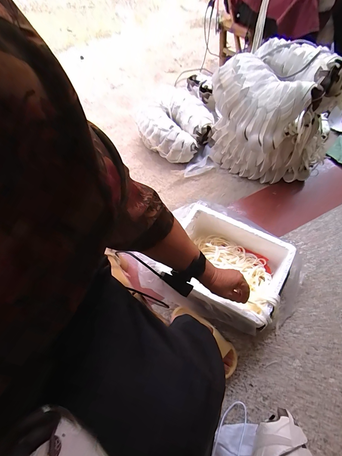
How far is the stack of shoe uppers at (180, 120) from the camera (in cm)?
110.4
